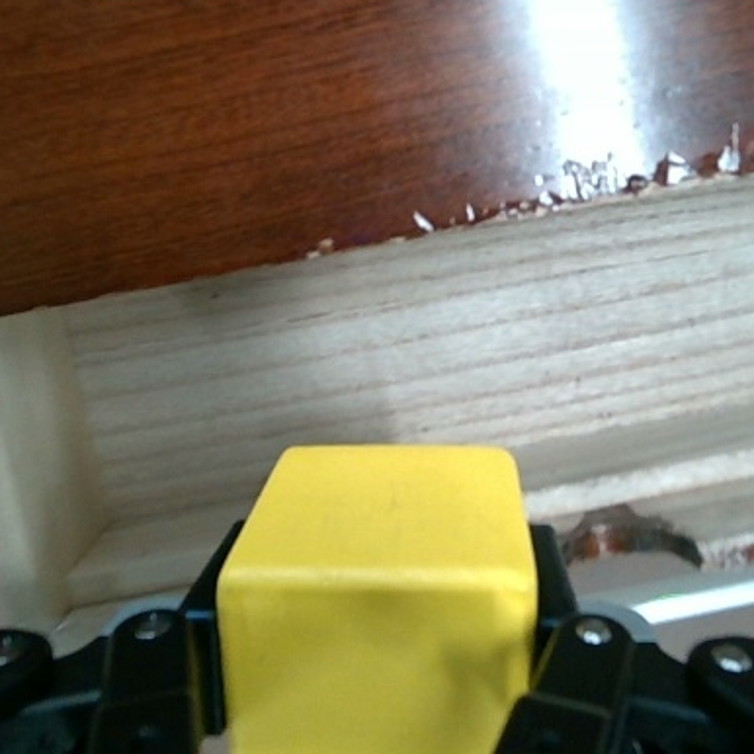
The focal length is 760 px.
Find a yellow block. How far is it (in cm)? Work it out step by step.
Position in the image: (376, 585)
Edge pixels: (217, 600), (536, 600)
Apparent span = 536 - 217 = 319 px
True span ~ 5.0 cm
Distance from the camera = focal length * true span / apparent span = 760 * 5.0 / 319 = 11.9 cm
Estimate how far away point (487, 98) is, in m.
0.163
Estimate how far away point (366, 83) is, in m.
0.161
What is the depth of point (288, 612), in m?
0.118
